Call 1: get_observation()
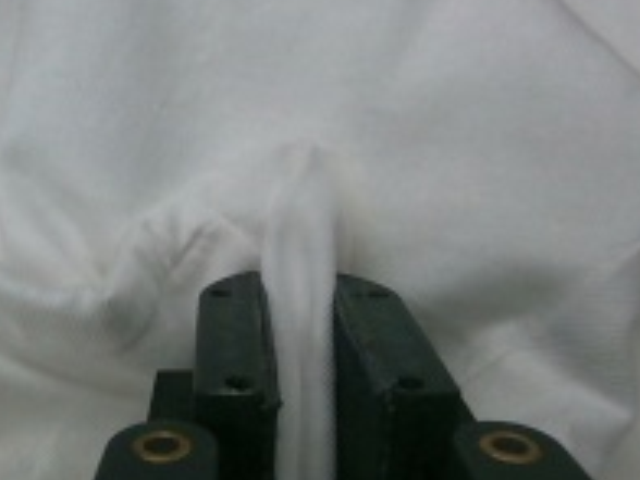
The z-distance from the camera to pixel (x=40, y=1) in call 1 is 12 cm.
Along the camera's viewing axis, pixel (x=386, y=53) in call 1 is 12 cm out.
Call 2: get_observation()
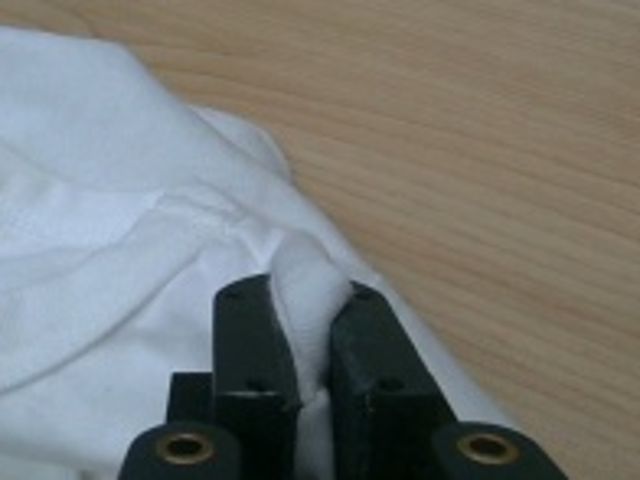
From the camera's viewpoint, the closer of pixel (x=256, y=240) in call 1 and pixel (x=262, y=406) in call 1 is pixel (x=262, y=406) in call 1.
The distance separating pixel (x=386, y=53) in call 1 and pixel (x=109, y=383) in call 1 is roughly 7 cm.
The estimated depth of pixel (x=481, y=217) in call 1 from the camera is 10 cm.
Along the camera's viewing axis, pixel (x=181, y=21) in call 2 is 28 cm out.
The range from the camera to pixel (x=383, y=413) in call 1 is 7 cm.
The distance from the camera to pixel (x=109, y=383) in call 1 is 10 cm.
